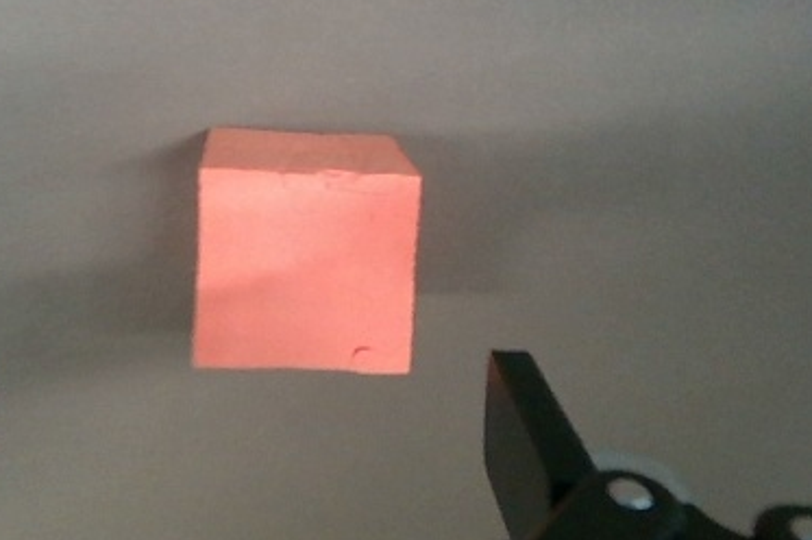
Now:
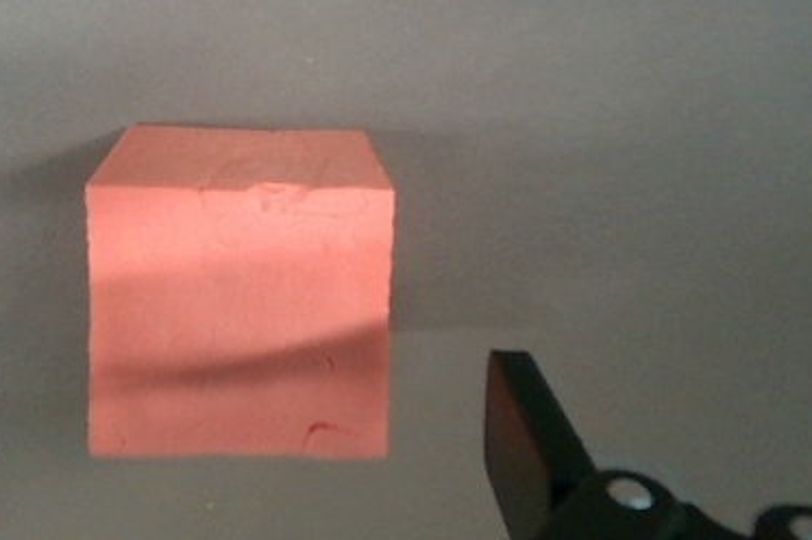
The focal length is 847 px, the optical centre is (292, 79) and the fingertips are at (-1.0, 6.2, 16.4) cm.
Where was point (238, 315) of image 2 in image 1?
[306, 266]
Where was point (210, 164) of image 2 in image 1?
[282, 155]
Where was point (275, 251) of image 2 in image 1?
[334, 218]
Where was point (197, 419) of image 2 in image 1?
[272, 341]
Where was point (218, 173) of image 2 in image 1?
[291, 161]
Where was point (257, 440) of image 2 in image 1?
[316, 359]
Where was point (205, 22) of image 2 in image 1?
[271, 47]
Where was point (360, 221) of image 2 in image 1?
[396, 198]
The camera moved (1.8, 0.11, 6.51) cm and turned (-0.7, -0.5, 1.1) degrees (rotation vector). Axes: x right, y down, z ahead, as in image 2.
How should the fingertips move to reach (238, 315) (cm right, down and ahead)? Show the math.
In image 1: (306, 266)
Lens distortion: small
Corrected for the turn = (306, 266) rotated by (0.7, 0.5, -1.1) degrees = (317, 255)
Disparity in x = 317 - 238 = 79 px
Pixels from centre = 317 - 292 = 25 px
Depth = (focal length × move right - pixels from centre × move ahead) / disparity = (847 × 1.8 - 25 × 6.51) / 79 = (1524.6 - 162.75) / 79 = 1361.85 / 79 = 17.2 cm
Right of the camera = (x - centre x) × depth / focal length = (238 - 292) × 17.2 / 847 = -1.1 cm
Down from the camera = (y - centre y) × depth / focal length = (315 - 79) × 17.2 / 847 = 4.8 cm
Offset = (right, down, depth) - fingertips = (-1.1, 4.8, 17.2) - (-1.0, 6.2, 16.4) = (-0.1, -1.4, 0.8) cm
Between the fingers? maybe
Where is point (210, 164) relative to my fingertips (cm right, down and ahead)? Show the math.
In image 1: (282, 155)
Lens distortion: small
Corrected for the turn = (282, 155) rotated by (0.7, 0.5, -1.1) degrees = (291, 145)
Disparity in x = 291 - 210 = 81 px
Pixels from centre = 291 - 292 = -1 px
Depth = (focal length × move right - pixels from centre × move ahead) / disparity = (847 × 1.8 - (-1) × 6.51) / 81 = (1524.6 - (-6.51)) / 81 = 1531.11 / 81 = 18.9 cm
Right of the camera = (x - centre x) × depth / focal length = (210 - 292) × 18.9 / 847 = -1.8 cm
Down from the camera = (y - centre y) × depth / focal length = (164 - 79) × 18.9 / 847 = 1.9 cm
Offset = (right, down, depth) - fingertips = (-1.8, 1.9, 18.9) - (-1.0, 6.2, 16.4) = (-0.8, -4.3, 2.5) cm
Between the fingers? no
